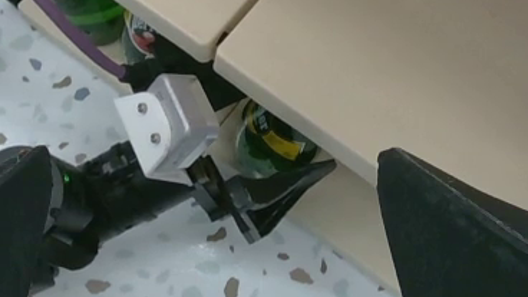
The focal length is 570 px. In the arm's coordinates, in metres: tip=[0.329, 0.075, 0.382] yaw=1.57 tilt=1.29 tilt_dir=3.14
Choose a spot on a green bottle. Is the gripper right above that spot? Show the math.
Green bottle: at (86, 5)
Where the gripper would land: (209, 284)
Gap right in the image ≈ -0.103 m
Gap up in the image ≈ 0.210 m
Image right, in the arm's axes = (cos(yaw), sin(yaw)) = (cos(1.57), sin(1.57)) = (0.001, 1.000)
Image up, in the arm's axes = (-sin(yaw), cos(yaw)) = (-1.000, 0.001)
Move = gap right × image right + gap up × image up = -0.103 × (0.001, 1.000) + 0.210 × (-1.000, 0.001) = (-0.210, -0.103) m
Target = tip + move = (0.329, 0.075) + (-0.210, -0.103) = (0.119, -0.028) m
Distance to move = √((-0.210)² + (-0.103)²) = 0.234 m
Lined up (within 0.02 m)? 0.234 ≥ 0.02, so no
